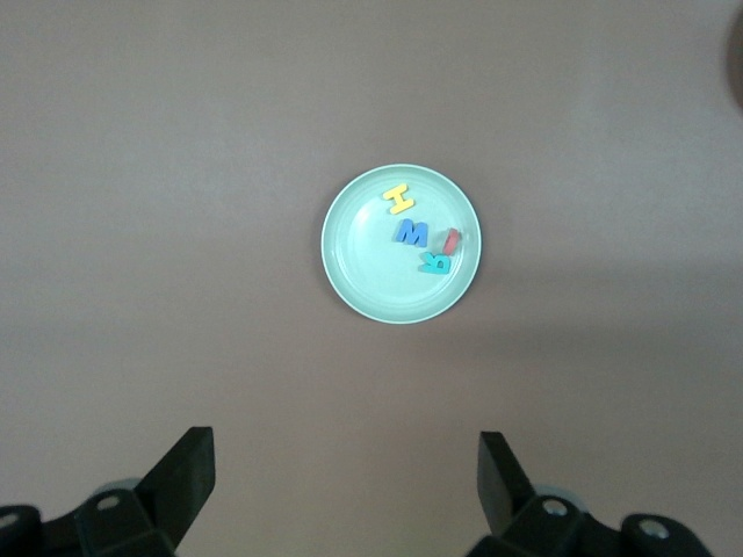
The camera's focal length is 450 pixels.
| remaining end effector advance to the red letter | 42 cm |
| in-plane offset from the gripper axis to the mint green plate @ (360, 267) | left by 1 cm and up by 5 cm |
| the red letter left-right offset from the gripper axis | right by 11 cm |
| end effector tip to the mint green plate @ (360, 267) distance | 43 cm |
